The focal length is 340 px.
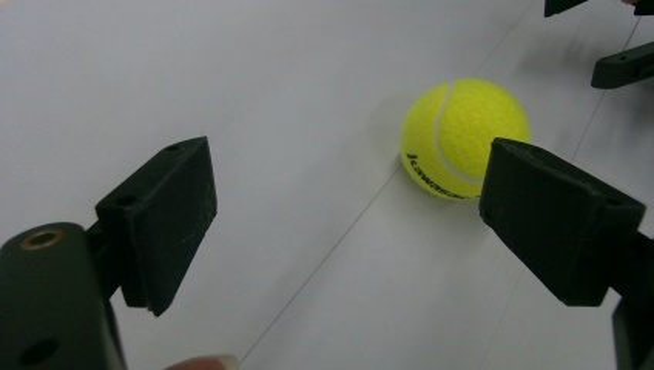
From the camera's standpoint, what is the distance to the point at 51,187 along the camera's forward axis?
18.1cm

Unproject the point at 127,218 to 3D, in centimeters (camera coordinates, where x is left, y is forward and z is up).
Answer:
(3.9, 6.5, -0.6)

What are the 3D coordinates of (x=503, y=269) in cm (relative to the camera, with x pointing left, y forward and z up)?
(-10.2, 19.1, -4.8)

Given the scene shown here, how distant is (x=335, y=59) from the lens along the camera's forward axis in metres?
0.259

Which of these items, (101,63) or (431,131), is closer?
(431,131)

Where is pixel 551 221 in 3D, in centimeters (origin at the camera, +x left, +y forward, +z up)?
(-5.2, 7.6, -0.8)

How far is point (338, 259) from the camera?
181 millimetres

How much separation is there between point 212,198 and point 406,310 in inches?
4.80

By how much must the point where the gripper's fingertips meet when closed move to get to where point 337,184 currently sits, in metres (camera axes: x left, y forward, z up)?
(-0.002, 0.096, -0.004)

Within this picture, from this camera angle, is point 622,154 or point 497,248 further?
point 622,154

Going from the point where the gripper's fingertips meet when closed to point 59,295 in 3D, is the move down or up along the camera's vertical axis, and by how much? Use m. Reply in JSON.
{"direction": "down", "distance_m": 0.022}

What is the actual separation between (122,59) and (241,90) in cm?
8.7

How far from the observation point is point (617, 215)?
65 mm

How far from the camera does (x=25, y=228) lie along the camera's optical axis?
169 mm

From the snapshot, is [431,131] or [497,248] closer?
[431,131]

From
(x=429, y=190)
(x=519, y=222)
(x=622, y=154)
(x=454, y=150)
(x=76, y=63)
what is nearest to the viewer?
(x=519, y=222)

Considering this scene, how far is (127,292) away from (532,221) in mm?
95

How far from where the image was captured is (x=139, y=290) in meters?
0.071

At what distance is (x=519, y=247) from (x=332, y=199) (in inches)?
4.78

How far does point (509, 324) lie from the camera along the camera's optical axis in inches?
6.93

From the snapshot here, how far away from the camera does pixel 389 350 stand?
16.2 cm

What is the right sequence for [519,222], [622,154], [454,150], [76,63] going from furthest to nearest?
1. [622,154]
2. [76,63]
3. [454,150]
4. [519,222]

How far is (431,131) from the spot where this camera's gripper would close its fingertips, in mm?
81

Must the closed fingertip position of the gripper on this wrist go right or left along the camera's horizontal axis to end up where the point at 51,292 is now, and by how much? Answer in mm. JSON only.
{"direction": "left", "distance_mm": 49}

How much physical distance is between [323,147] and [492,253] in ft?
0.395

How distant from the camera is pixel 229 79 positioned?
0.235m

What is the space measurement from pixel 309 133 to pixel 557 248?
0.545ft
